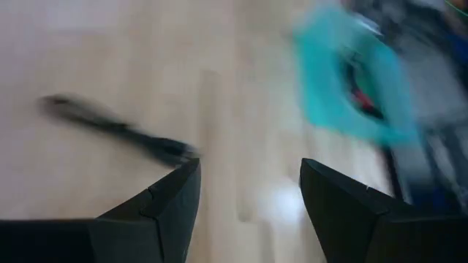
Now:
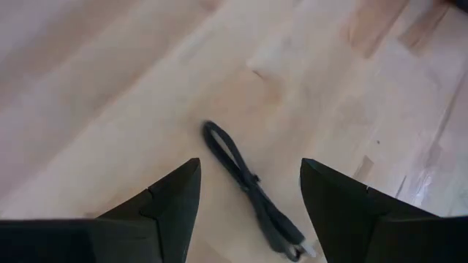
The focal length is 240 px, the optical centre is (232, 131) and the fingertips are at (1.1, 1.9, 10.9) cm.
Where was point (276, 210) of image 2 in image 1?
[153, 138]
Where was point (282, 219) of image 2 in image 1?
[162, 141]
